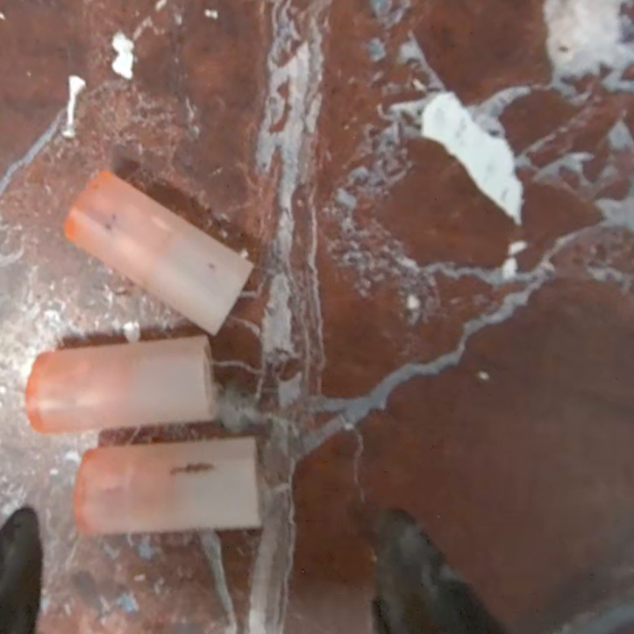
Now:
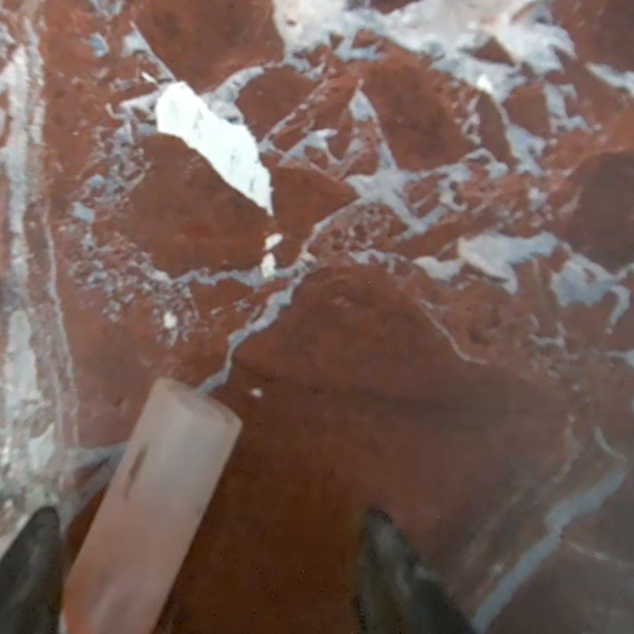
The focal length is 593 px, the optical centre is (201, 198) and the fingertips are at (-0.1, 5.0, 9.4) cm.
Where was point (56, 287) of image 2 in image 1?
[315, 259]
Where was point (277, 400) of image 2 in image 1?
[502, 385]
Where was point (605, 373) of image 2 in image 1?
out of view
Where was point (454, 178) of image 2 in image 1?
out of view
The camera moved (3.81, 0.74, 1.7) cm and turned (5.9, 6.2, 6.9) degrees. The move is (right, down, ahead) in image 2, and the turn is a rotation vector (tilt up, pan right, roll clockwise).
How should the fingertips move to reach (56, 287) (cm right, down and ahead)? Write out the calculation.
Match in image 1: (315, 259)
Lens distortion: small
With the camera's turn undone = (315, 259) rotated by (-5.9, -6.2, -6.9) degrees = (261, 310)
Parallax in x = 261 - 56 = 205 px
Pixels from centre = 261 - 201 = 60 px
Depth = (focal length * move right - pixels from centre * move ahead) / parallax = (593 * 3.81 - 60 * 1.7) / 205 = (2259.33 - 102) / 205 = 2157.33 / 205 = 10.5 cm
Right of the camera = (x - centre x) * depth / focal length = (56 - 201) * 10.5 / 593 = -2.6 cm
Down from the camera = (y - centre y) * depth / focal length = (287 - 198) * 10.5 / 593 = 1.6 cm
Offset = (right, down, depth) - fingertips = (-2.6, 1.6, 10.5) - (-0.1, 5.0, 9.4) = (-2.5, -3.4, 1.1) cm
Is that point where the fingertips would close? no
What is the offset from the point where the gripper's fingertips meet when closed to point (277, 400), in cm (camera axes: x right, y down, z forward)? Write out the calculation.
Match in image 1: (502, 385)
Lens distortion: small
With the camera's turn undone = (502, 385) rotated by (-5.9, -6.2, -6.9) degrees = (457, 409)
Parallax in x = 457 - 277 = 180 px
Pixels from centre = 457 - 201 = 256 px
Depth = (focal length * move right - pixels from centre * move ahead) / parallax = (593 * 3.81 - 256 * 1.7) / 180 = (2259.33 - 435.2) / 180 = 1824.13 / 180 = 10.1 cm
Right of the camera: about 1.3 cm
Down from the camera: about 3.2 cm
Offset = (right, down, depth) - fingertips = (1.3, 3.2, 10.1) - (-0.1, 5.0, 9.4) = (1.4, -1.8, 0.7) cm
Is that point where the fingertips would close? maybe
